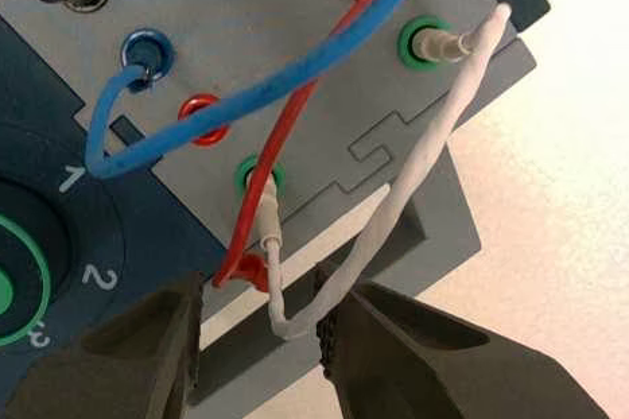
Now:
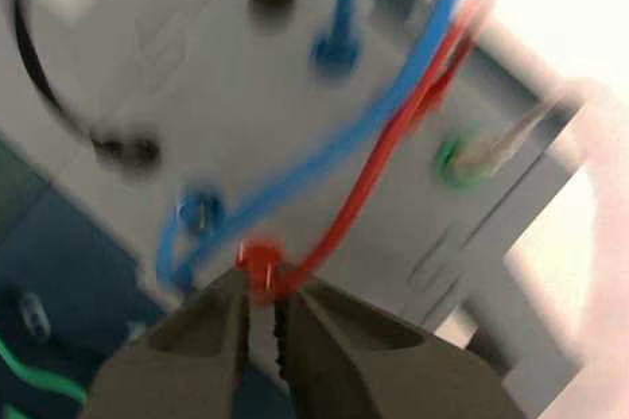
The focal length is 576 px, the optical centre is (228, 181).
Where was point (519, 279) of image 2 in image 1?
[454, 162]
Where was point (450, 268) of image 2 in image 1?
[392, 143]
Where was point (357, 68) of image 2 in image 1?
out of view
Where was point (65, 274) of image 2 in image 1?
out of view
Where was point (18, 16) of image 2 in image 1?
out of view
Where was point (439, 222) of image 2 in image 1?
[393, 97]
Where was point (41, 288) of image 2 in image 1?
out of view
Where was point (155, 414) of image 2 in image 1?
on the gripper
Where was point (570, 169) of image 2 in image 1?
[536, 61]
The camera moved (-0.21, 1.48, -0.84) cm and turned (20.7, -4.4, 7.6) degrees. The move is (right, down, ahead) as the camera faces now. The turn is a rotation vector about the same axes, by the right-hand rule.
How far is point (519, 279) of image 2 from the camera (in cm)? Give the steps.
Match in image 1: (454, 162)
Lens distortion: small
With the camera's turn undone = (454, 162) rotated by (-20.7, 4.4, -7.6) degrees = (529, 343)
Disparity in y = 343 - 279 = 64 px
Pixels from centre = 343 - 181 = 162 px
Depth = (focal length · move down - pixels from centre · move ahead) / disparity = (576 · 1.48 - 162 · (-0.84)) / 64 = (852.48 - (-136.08)) / 64 = 988.56 / 64 = 15.4 cm
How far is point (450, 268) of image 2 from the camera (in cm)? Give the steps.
Match in image 1: (392, 143)
Lens distortion: small
With the camera's turn undone = (392, 143) rotated by (-20.7, 4.4, -7.6) degrees = (456, 331)
Disparity in y = 331 - 268 = 63 px
Pixels from centre = 331 - 181 = 150 px
Depth = (focal length · move down - pixels from centre · move ahead) / disparity = (576 · 1.48 - 150 · (-0.84)) / 63 = (852.48 - (-126)) / 63 = 978.48 / 63 = 15.5 cm
